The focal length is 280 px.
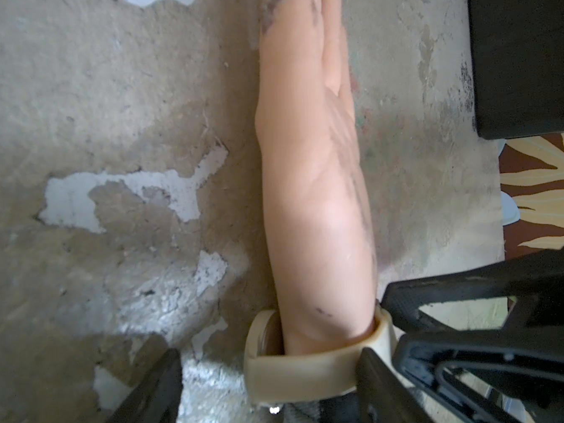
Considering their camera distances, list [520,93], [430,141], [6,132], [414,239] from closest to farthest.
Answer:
[6,132], [414,239], [430,141], [520,93]

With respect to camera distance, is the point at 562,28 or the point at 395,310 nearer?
the point at 395,310

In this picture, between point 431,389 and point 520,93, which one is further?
point 520,93

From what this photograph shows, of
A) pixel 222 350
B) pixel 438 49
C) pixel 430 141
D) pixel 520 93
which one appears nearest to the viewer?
pixel 222 350

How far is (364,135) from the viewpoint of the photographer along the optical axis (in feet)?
0.613

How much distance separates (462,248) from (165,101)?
35.1cm

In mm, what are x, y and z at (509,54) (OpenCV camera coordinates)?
(270, -175, 343)

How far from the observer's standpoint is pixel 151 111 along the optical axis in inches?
3.68

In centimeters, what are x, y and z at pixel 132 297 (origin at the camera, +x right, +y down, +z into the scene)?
(-4.8, 2.6, 8.9)

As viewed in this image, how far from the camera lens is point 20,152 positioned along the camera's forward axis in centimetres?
7.0

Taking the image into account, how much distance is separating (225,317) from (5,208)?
0.076 meters

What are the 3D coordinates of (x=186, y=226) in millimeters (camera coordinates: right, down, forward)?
(-35, 5, 102)

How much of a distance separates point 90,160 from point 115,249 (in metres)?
0.026

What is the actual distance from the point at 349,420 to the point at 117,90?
0.418ft

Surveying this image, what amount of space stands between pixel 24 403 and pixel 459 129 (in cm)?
39.9

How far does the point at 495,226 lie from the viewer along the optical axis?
0.449 m

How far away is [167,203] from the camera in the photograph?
9.7 centimetres

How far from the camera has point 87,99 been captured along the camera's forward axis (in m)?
0.081

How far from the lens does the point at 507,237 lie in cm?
55.0

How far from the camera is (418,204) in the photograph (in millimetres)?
247

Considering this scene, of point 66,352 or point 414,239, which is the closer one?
point 66,352

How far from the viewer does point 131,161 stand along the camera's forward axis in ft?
0.292

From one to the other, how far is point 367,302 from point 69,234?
0.313 feet
